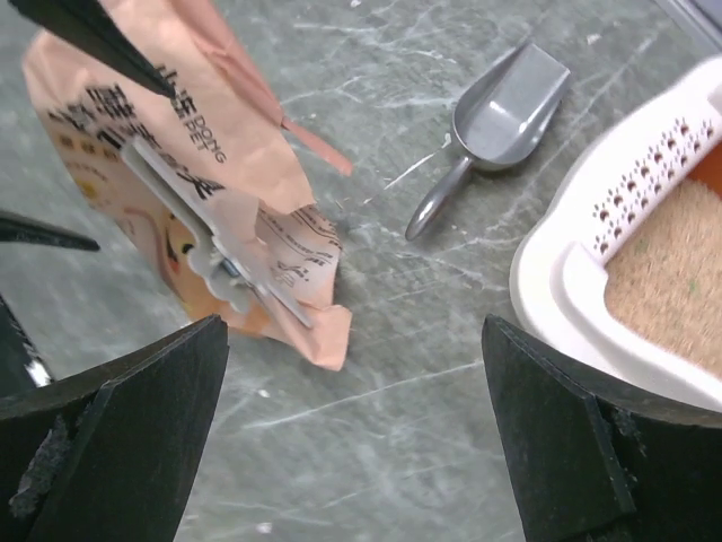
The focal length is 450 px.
**Question:** Is the grey metal scoop handle at (432, 203) located at the right of the gripper, in this picture?
**Answer:** Yes

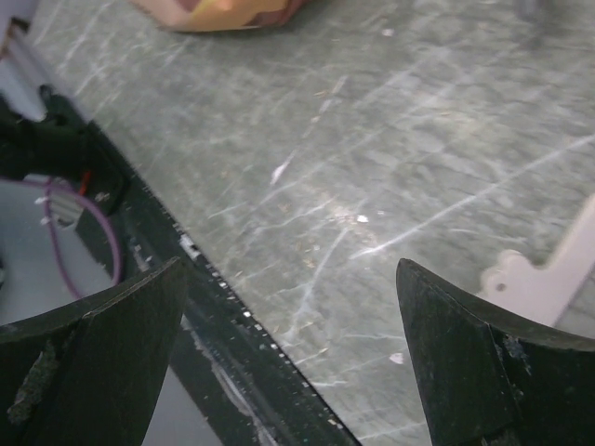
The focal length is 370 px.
**Question:** Is the tan-orange bag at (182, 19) located at the right of the gripper, in this picture?
**Answer:** No

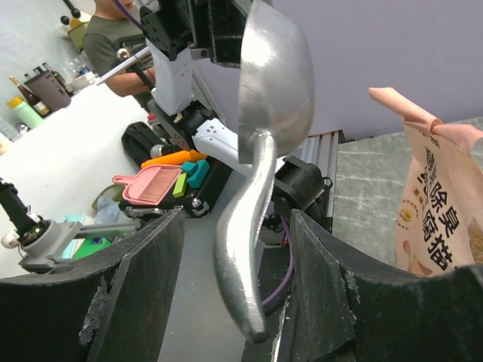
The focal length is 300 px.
**Question:** Is the bag at (440, 215) located at the right of the gripper, in this picture?
**Answer:** Yes

